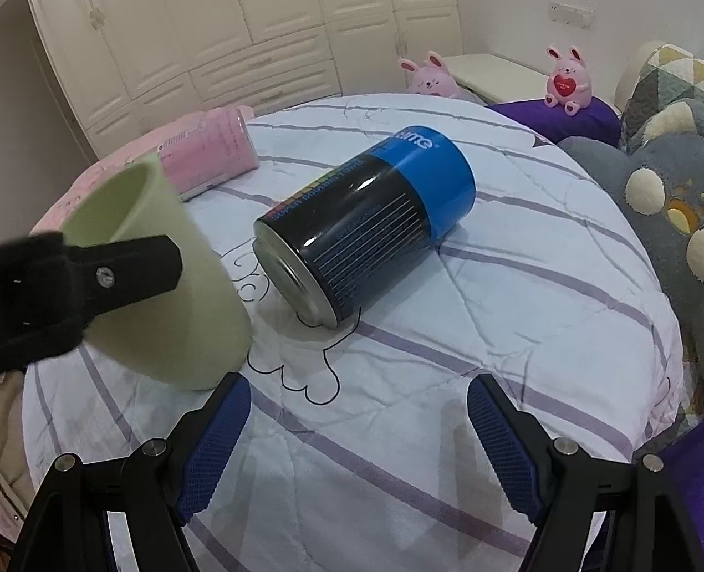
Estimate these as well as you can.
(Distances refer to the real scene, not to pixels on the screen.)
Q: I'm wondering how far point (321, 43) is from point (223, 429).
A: 1978 millimetres
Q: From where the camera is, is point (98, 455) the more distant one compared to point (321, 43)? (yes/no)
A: no
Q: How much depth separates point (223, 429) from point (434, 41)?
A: That's about 1487 millimetres.
